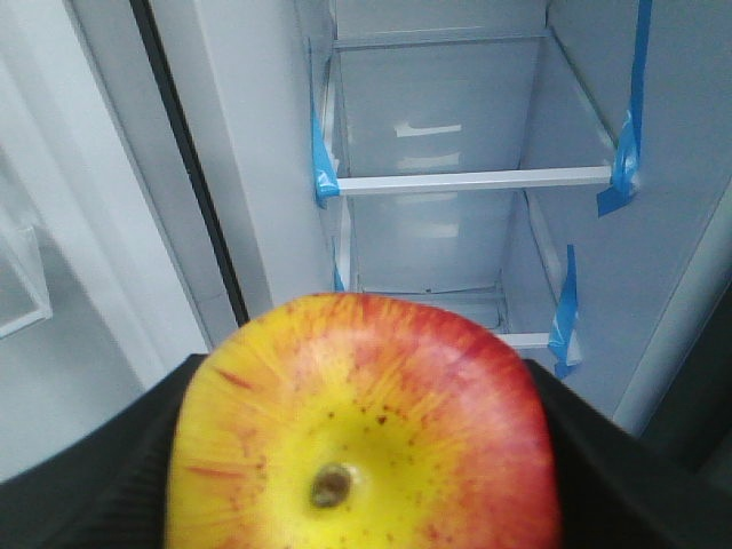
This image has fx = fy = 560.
From where the picture was taken, the apple at <360, 429> is about 9 cm away.
The picture puts pixel <622, 368> at a depth of 51 cm.
From where the picture was taken, pixel <480, 247> is about 94 cm away.
The real-world distance between pixel <440, 406> and pixel <496, 414> is approximately 1 cm.
